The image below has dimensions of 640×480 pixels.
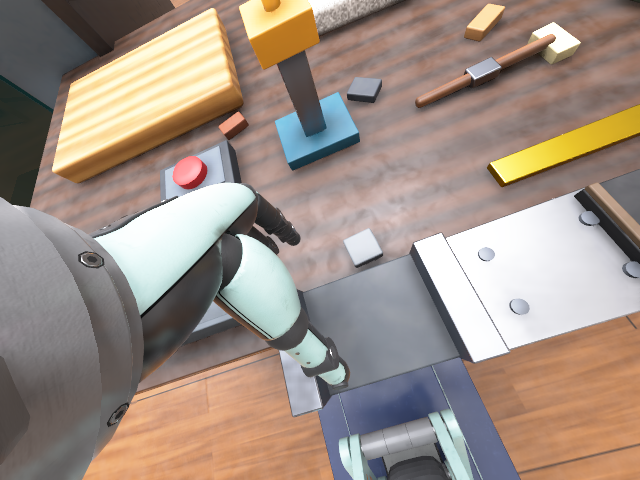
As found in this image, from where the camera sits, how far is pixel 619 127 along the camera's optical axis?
0.916ft

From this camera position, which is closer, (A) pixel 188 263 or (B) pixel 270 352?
(A) pixel 188 263

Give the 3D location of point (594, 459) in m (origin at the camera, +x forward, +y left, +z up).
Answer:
(0.723, -0.841, -0.673)

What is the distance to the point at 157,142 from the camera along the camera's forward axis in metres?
0.490

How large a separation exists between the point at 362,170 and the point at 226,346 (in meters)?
0.317

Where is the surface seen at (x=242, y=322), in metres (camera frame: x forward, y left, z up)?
(0.095, 0.031, -0.033)

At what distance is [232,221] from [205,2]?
36.83 inches

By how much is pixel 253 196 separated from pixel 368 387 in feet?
2.729

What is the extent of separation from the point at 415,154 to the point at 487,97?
138mm

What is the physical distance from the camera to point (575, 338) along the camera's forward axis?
0.828 metres

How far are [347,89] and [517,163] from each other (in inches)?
11.57

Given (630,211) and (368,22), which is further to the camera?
(368,22)

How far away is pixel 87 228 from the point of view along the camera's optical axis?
0.470 m

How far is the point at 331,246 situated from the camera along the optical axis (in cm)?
33.0

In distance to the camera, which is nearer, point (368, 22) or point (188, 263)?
point (188, 263)

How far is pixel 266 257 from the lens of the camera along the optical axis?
9.3 centimetres

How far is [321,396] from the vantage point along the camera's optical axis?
195mm

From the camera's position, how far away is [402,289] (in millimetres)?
232

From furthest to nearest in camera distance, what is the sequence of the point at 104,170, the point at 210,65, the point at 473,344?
the point at 104,170, the point at 210,65, the point at 473,344

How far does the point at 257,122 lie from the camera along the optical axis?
453 mm

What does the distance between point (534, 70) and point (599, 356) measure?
3.306ft

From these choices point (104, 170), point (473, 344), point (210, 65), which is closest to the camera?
point (473, 344)

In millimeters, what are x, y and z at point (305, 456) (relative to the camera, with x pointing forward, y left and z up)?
(904, 56, -830)
